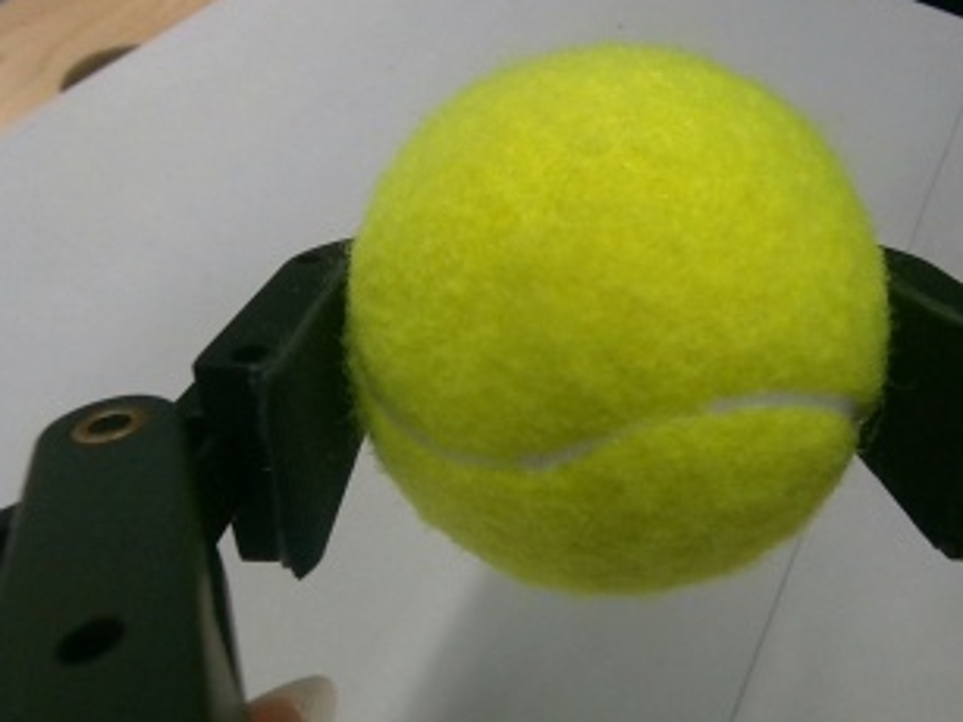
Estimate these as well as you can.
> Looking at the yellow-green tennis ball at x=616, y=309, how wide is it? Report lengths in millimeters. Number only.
66
